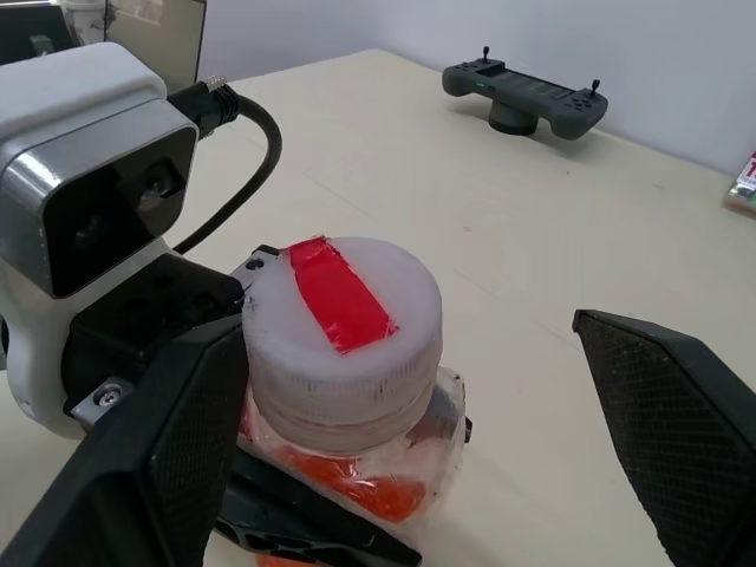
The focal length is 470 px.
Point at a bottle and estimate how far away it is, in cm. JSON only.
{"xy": [356, 410], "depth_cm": 8.8}
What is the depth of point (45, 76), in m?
0.092
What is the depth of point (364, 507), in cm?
10.3
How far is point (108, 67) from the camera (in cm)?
9.9
